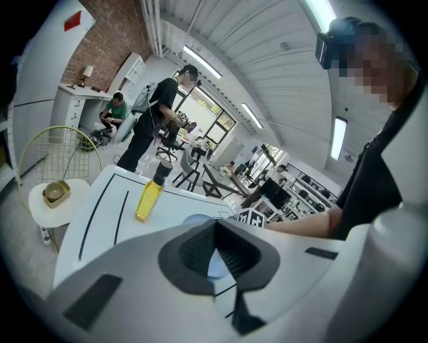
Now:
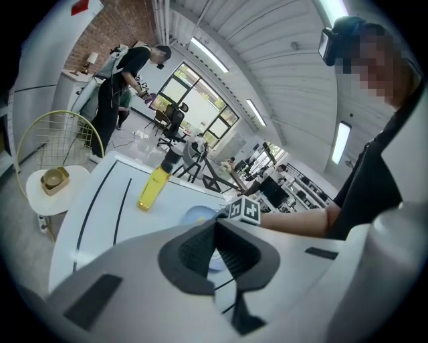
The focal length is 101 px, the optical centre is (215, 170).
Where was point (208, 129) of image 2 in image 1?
[206, 135]
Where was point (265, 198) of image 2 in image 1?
[267, 200]
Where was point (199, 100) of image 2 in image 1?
[195, 107]
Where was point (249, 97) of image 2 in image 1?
[244, 101]
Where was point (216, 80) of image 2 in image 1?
[210, 86]
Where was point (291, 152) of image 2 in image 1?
[290, 152]
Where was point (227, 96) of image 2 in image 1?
[222, 101]
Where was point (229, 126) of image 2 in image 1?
[226, 131]
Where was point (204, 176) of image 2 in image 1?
[204, 182]
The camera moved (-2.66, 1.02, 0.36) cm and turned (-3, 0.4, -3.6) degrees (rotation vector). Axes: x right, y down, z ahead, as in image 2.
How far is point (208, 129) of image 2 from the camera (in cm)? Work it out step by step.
Same point in image 1: (206, 135)
Lens distortion: small
Corrected for the turn = (206, 135) rotated by (3, -0.4, 3.6) degrees = (208, 128)
Disparity in y = 128 − 129 = -1 px, too small to triangulate
Depth ≈ 422.9 cm
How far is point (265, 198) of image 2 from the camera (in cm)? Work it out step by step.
Same point in image 1: (267, 200)
Lens distortion: too large to triangulate
Depth ≈ 248.2 cm
